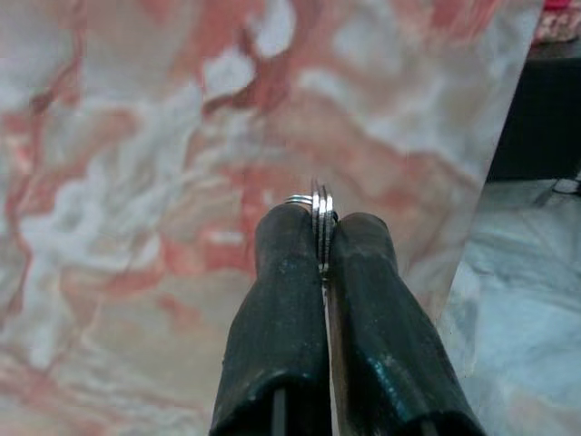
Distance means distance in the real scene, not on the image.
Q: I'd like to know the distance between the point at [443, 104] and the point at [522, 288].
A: 1.015 metres
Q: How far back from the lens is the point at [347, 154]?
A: 0.239 metres
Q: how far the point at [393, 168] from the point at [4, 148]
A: 0.240 metres
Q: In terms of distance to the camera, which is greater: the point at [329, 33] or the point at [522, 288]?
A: the point at [522, 288]
